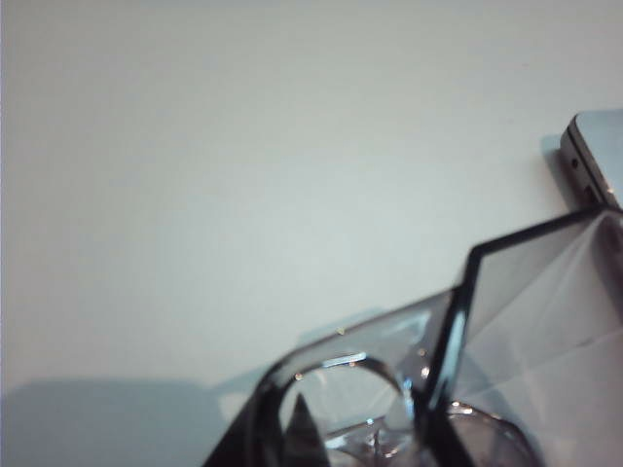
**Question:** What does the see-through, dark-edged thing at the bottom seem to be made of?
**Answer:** Clear plastic or glass

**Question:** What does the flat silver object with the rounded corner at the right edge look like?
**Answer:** It looks like the corner of a laptop.

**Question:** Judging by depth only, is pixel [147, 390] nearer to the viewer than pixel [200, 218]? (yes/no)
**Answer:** Yes

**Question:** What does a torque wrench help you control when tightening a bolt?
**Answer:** How tightly it is turned

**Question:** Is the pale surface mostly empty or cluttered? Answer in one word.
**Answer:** Empty

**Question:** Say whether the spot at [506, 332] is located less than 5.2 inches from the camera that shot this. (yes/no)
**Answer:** No

